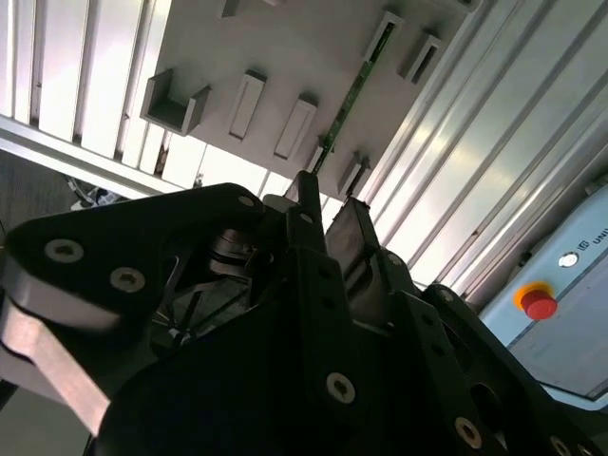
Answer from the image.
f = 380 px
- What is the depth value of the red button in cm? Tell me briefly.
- It's roughly 35.5 cm from the lens.
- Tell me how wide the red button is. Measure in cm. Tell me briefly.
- Best guess: 3.0 cm.
